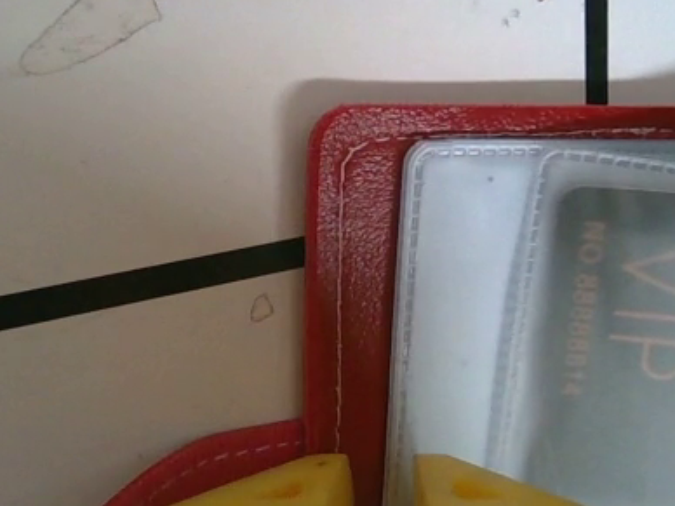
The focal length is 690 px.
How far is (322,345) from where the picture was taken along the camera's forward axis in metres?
0.088

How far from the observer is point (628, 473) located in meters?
0.098

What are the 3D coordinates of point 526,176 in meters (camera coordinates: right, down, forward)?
(0.024, -0.010, 0.086)

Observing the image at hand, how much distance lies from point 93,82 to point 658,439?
0.288 feet

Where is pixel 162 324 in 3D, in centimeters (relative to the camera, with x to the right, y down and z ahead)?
(-2.1, 0.8, 8.3)

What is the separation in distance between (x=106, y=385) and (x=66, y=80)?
0.035 meters

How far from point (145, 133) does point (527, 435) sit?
0.212ft

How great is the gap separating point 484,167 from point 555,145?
0.40 inches

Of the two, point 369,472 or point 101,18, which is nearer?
point 101,18

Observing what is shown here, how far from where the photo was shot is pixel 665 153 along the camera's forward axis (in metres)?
0.089

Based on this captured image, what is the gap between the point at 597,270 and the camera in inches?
3.56

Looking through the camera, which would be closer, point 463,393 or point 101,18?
point 101,18

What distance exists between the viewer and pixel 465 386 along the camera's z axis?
0.304 ft

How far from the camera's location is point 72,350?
81 millimetres

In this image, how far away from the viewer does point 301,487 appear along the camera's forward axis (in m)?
0.080

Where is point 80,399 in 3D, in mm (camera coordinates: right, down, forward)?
(-30, 17, 82)

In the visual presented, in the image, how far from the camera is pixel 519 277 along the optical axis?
9.0 cm

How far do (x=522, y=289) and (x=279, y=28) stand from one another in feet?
0.148

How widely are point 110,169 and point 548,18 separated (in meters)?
0.059

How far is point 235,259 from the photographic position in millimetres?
84
